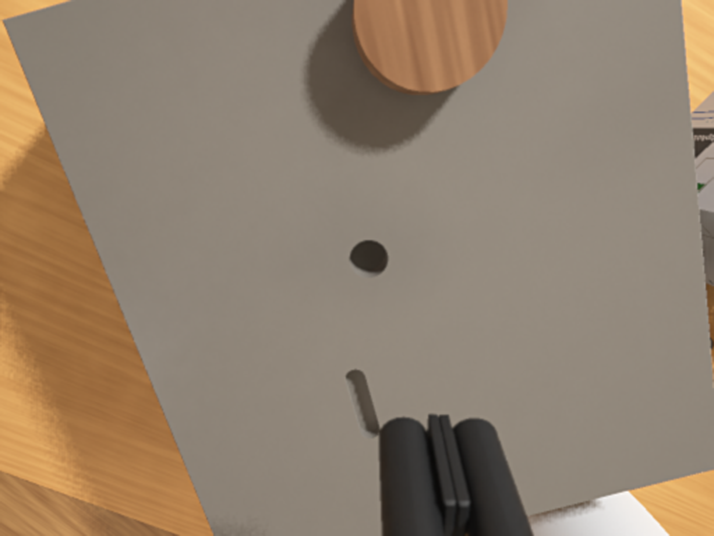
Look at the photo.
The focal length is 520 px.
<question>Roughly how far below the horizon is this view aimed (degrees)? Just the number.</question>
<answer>75</answer>
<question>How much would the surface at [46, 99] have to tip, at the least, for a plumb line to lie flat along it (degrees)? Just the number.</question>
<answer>90</answer>
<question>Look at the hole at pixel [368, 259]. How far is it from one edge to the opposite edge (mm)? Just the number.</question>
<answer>12</answer>
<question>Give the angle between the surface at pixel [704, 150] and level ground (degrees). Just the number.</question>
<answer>90</answer>
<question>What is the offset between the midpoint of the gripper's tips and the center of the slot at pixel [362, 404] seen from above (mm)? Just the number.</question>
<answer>30</answer>
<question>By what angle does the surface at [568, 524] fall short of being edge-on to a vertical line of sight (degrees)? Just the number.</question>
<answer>2</answer>
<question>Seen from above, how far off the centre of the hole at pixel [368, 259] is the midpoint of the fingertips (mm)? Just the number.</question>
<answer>24</answer>
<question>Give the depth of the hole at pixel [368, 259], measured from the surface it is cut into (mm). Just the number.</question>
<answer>9</answer>
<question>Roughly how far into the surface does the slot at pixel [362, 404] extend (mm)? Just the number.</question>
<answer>4</answer>
